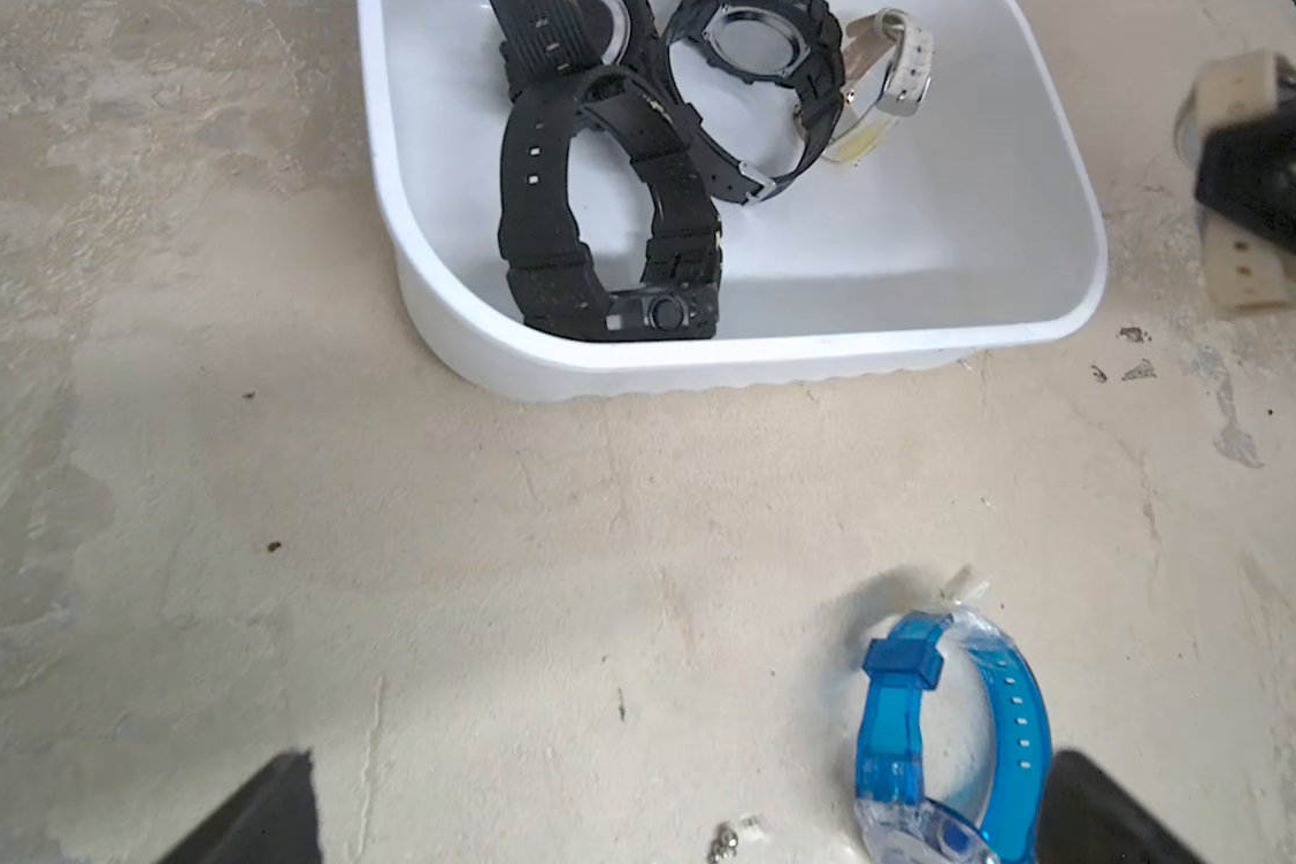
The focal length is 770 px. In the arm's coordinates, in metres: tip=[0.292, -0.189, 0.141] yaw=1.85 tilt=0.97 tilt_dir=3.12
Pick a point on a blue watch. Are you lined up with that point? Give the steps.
Blue watch: pixel (961, 863)
Spot straight below the gripper: (492, 759)
Error right in the image ~ 0.118 m
Error up in the image ~ -0.024 m
Image right, in the arm's axes = (cos(yaw), sin(yaw)) = (cos(1.85), sin(1.85)) = (-0.276, 0.961)
Image up, in the arm's axes = (-sin(yaw), cos(yaw)) = (-0.961, -0.276)
Move = error right * image right + error up * image up = 0.118 * (-0.276, 0.961) + (-0.024) * (-0.961, -0.276) = (-0.010, 0.120) m
Target = tip + move = (0.292, -0.189) + (-0.010, 0.120) = (0.282, -0.069) m
Distance to move = sqrt((-0.010)**2 + 0.120**2) = 0.120 m
Lined up (within 0.02 m)? 0.120 >= 0.02, so no
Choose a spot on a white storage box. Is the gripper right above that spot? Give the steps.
White storage box: pixel (930, 254)
Spot straight below the gripper: (492, 759)
Error right in the image ~ 0.163 m
Error up in the image ~ 0.175 m
Image right, in the arm's axes = (cos(yaw), sin(yaw)) = (cos(1.85), sin(1.85)) = (-0.276, 0.961)
Image up, in the arm's axes = (-sin(yaw), cos(yaw)) = (-0.961, -0.276)
Move = error right * image right + error up * image up = 0.163 * (-0.276, 0.961) + 0.175 * (-0.961, -0.276) = (-0.213, 0.108) m
Target = tip + move = (0.292, -0.189) + (-0.213, 0.108) = (0.079, -0.081) m
Distance to move = sqrt((-0.213)**2 + 0.108**2) = 0.239 m
Lined up (within 0.02 m)? 0.239 >= 0.02, so no
